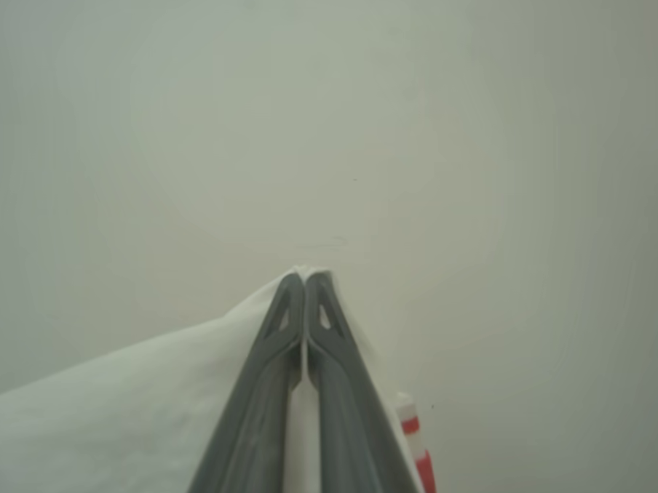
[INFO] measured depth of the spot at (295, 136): 43 centimetres
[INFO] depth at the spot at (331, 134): 43 centimetres
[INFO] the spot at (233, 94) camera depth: 44 centimetres
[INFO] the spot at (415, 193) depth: 41 centimetres
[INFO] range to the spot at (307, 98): 44 centimetres
